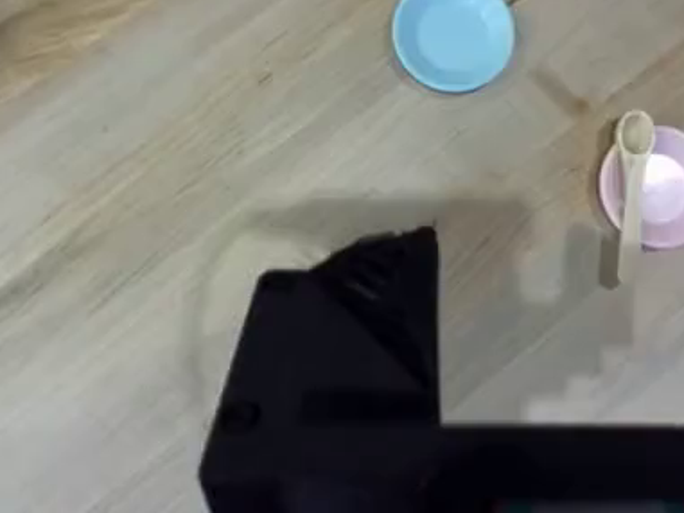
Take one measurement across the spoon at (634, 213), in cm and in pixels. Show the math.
Physical size ≈ 10.6 cm
Opposite edges: (634, 112), (634, 275)
Size in pixels = 275 - 112 = 163 px
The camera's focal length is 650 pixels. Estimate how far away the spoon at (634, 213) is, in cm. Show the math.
Distance from the camera = focal length * physical size / size in pixels = 650 * 10.6 / 163 = 42.3 cm
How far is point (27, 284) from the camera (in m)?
0.391
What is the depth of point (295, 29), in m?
0.425
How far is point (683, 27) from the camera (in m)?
0.449
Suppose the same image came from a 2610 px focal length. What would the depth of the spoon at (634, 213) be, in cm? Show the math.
Distance from the camera = focal length * physical size / size in pixels = 2610 * 10.6 / 163 = 169.7 cm
